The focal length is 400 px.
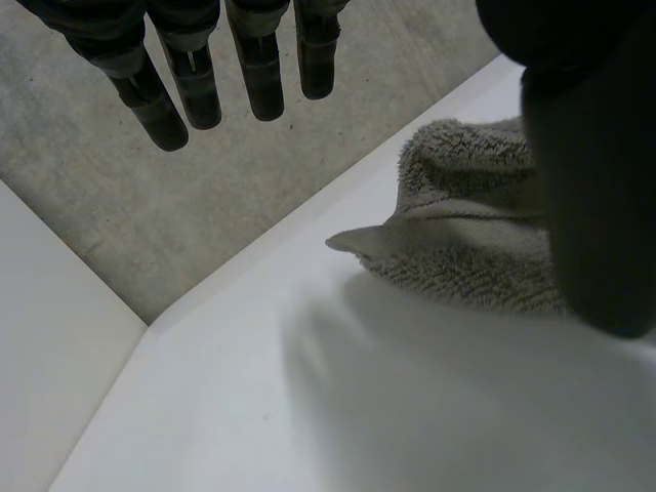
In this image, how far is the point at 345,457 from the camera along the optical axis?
0.429 ft

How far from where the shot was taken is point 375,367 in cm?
16.0

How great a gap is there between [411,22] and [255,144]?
0.284 metres

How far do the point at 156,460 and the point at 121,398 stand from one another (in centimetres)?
18.8

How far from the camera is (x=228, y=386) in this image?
0.777 ft

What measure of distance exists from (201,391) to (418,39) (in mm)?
554

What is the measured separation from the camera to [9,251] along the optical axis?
45.8 cm

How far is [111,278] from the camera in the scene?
593mm

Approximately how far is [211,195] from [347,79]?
10.21 inches

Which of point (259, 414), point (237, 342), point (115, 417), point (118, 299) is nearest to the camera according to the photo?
point (259, 414)

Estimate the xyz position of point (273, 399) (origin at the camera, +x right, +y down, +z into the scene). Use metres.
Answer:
(-0.027, 0.072, 0.192)

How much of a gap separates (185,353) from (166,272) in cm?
28.4

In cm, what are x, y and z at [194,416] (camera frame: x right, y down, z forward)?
(-7.9, 9.8, 23.5)

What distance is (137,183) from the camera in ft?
1.861

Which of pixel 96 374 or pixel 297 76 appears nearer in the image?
pixel 96 374

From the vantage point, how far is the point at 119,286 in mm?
598

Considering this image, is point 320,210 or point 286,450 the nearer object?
point 286,450

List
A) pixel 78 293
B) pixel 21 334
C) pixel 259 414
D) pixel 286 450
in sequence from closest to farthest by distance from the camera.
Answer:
pixel 286 450 → pixel 259 414 → pixel 21 334 → pixel 78 293

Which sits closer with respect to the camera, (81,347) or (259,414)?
(259,414)

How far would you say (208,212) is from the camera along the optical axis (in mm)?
593

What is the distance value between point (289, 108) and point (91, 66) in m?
0.263

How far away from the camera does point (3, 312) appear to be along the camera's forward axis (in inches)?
15.66

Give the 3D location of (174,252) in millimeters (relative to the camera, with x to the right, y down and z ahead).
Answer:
(-230, 5, 599)
